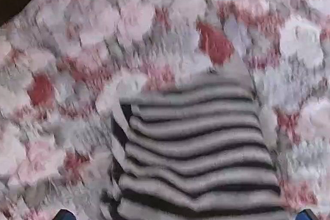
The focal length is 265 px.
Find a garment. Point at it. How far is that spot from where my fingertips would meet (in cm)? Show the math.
Where the fingertips would meet: pixel (183, 208), depth ≈ 13.1 cm
Garment: pixel (193, 166), depth ≈ 29.8 cm
Ahead = object depth − fingertip depth = 29.8 − 13.1 = 16.7 cm
Right of the fingertips ≈ 1.0 cm
Down from the fingertips ≈ -0.4 cm
Total distance = √(ahead² + right² + down²) = √(16.7² + 1.0² + (-0.4)²) = 16.7 cm
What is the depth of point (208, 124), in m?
0.332
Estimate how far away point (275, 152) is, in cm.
35.2
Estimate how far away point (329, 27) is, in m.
0.395
